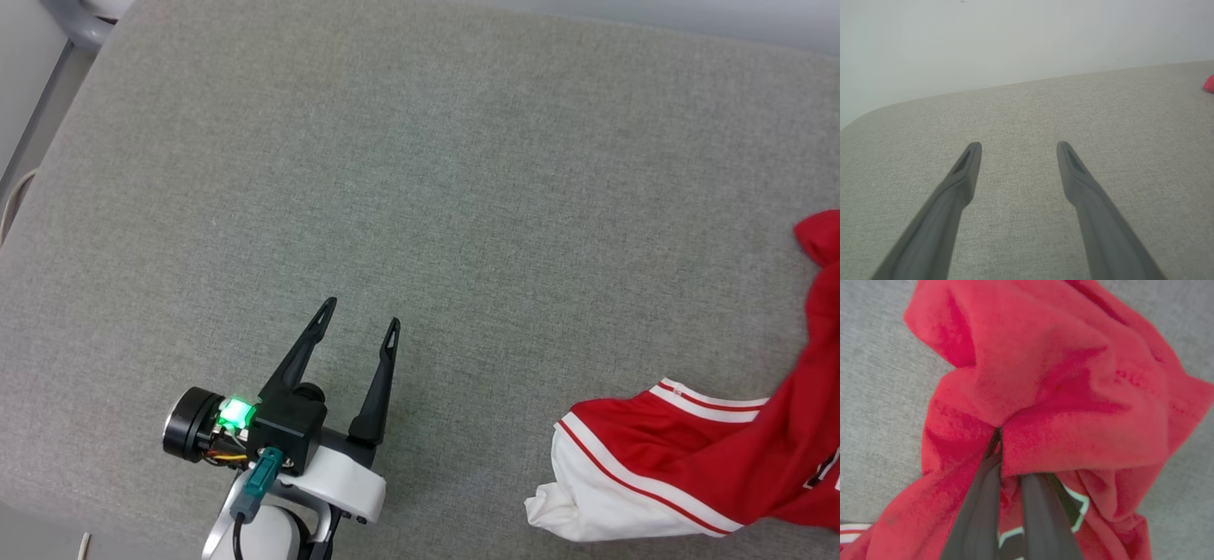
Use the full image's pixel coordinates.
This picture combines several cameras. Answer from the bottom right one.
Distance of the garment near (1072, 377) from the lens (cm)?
8.6 cm
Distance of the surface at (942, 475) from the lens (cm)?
9.3 cm
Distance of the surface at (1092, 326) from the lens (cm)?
8.4 cm
